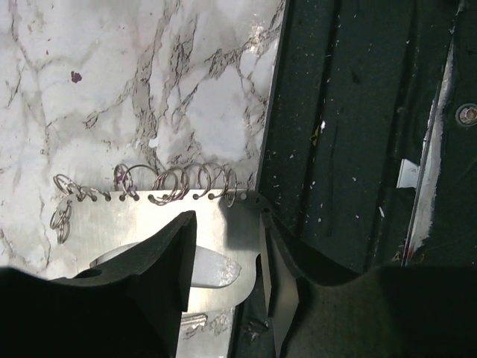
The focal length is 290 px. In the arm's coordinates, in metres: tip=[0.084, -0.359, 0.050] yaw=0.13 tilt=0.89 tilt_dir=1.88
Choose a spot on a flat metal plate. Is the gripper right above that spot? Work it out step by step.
Flat metal plate: at (141, 220)
Where the gripper would land: (243, 212)
Offset right in the image ≈ -0.071 m
Offset up in the image ≈ -0.007 m
Image right, in the arm's axes = (cos(yaw), sin(yaw)) = (cos(0.13), sin(0.13)) = (0.992, 0.130)
Image up, in the arm's axes = (-sin(yaw), cos(yaw)) = (-0.130, 0.992)
Move = offset right × image right + offset up × image up = -0.071 × (0.992, 0.130) + (-0.007) × (-0.130, 0.992) = (-0.070, -0.016) m
New position = tip + move = (0.084, -0.359) + (-0.070, -0.016) = (0.014, -0.375) m
Distance to move = √((-0.070)² + (-0.016)²) = 0.072 m
Lined up (within 0.02 m)? 0.072 ≥ 0.02, so no
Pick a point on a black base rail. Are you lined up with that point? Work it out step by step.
Black base rail: at (350, 149)
Where the gripper would land: (243, 212)
Offset right in the image ≈ 0.064 m
Offset up in the image ≈ 0.038 m
Image right, in the arm's axes = (cos(yaw), sin(yaw)) = (cos(0.13), sin(0.13)) = (0.992, 0.130)
Image up, in the arm's axes = (-sin(yaw), cos(yaw)) = (-0.130, 0.992)
Move = offset right × image right + offset up × image up = 0.064 × (0.992, 0.130) + 0.038 × (-0.130, 0.992) = (0.059, 0.046) m
New position = tip + move = (0.084, -0.359) + (0.059, 0.046) = (0.143, -0.313) m
Distance to move = √(0.059² + 0.046²) = 0.075 m
Lined up (within 0.02 m)? 0.075 ≥ 0.02, so no
